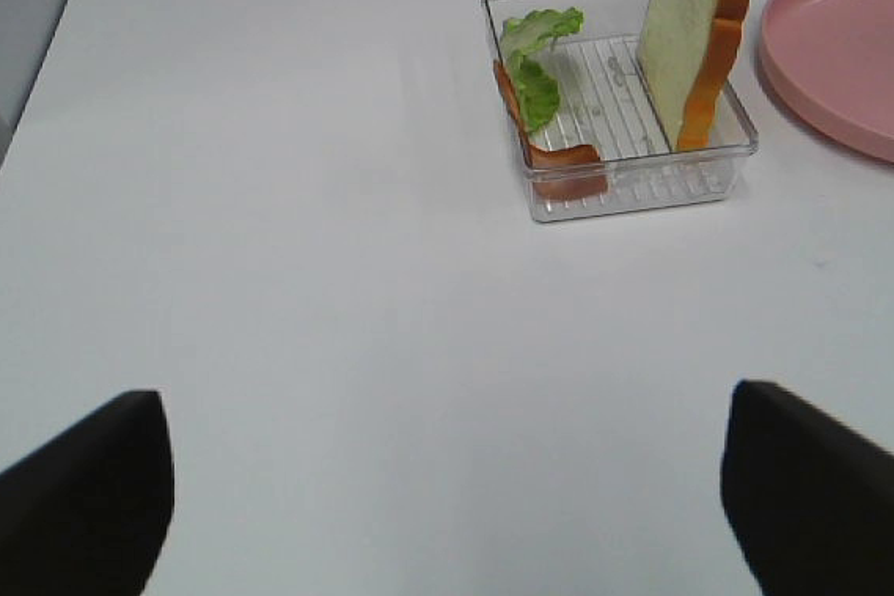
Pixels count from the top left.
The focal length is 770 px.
The lateral move that lines the hand up with the bread located at column 690, row 38 is 15.0 cm right.
The z-distance from the camera to the bread located at column 690, row 38 is 45.9 cm.
Seen from the wrist camera, the bread located at column 690, row 38 sits off the gripper axis vertically, at 1.8 cm up.
